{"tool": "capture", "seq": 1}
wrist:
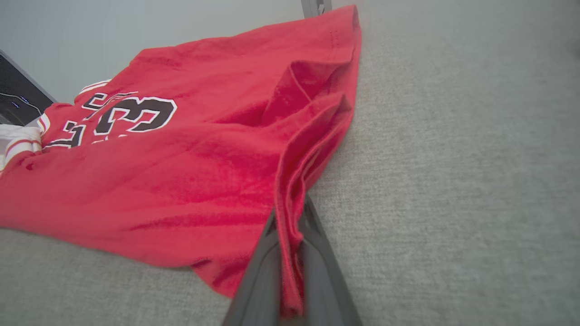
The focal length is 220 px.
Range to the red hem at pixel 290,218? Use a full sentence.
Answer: From where the picture was taken, the red hem at pixel 290,218 is about 8.4 centimeters away.
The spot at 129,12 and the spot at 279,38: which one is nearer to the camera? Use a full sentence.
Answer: When the spot at 129,12 and the spot at 279,38 are compared by distance to the camera, the closer is the spot at 279,38.
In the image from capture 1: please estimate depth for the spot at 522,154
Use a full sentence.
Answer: The spot at 522,154 is at a depth of 8.6 centimeters.
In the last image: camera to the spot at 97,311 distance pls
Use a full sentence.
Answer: The z-distance from the camera to the spot at 97,311 is 9.9 centimeters.
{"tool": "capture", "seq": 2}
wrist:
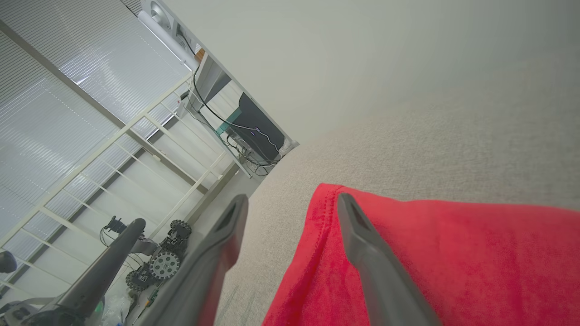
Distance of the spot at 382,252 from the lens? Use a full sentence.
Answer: From the viewpoint of this photo, the spot at 382,252 is 7.1 centimeters away.
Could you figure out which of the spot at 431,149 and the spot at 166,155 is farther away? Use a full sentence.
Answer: Measured from the camera, the farther of the spot at 431,149 and the spot at 166,155 is the spot at 166,155.
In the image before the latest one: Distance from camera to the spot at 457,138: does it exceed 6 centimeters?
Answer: yep
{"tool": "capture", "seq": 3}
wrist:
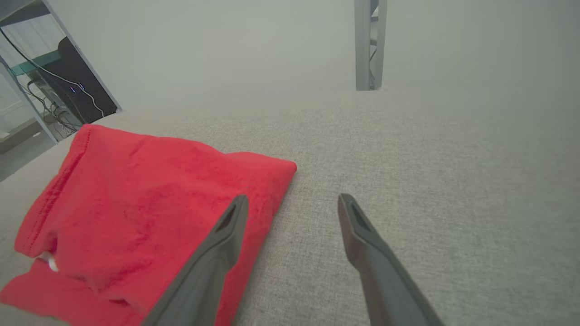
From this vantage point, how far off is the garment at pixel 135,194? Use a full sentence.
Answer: The distance between the lens and the garment at pixel 135,194 is 16.1 centimeters.
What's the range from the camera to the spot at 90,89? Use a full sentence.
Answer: Judging by eye, the spot at 90,89 is 117.8 centimeters from the camera.
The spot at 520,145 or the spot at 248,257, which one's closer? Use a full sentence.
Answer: In the comparison between the spot at 248,257 and the spot at 520,145, the closer to the camera is the spot at 248,257.
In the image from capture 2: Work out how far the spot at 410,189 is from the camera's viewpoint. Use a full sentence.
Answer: The spot at 410,189 lies at roughly 20.1 centimeters from the camera.
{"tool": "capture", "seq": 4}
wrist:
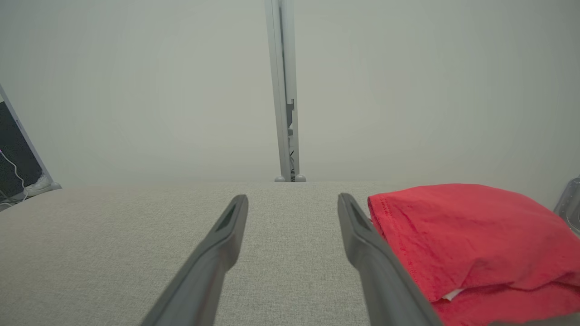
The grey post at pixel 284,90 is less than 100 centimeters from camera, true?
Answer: yep
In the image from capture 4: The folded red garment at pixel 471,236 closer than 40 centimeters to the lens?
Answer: yep
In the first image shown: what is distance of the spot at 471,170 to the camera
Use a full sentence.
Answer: Measured from the camera, the spot at 471,170 is 8.8 centimeters away.
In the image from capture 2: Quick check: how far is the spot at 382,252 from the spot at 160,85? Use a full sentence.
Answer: distance from the spot at 382,252 to the spot at 160,85 is roughly 257.4 centimeters
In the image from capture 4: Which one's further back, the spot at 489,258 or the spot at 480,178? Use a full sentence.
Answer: Between the spot at 489,258 and the spot at 480,178, the one lying at greater depth is the spot at 480,178.
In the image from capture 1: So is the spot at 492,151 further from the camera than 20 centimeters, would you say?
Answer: nope
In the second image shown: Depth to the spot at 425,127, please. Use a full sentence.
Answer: In camera coordinates, the spot at 425,127 has a depth of 25.1 centimeters.
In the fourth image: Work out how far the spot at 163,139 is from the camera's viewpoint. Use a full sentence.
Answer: The estimated depth of the spot at 163,139 from the camera is 78.8 centimeters.
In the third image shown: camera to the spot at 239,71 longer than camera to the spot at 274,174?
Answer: yep
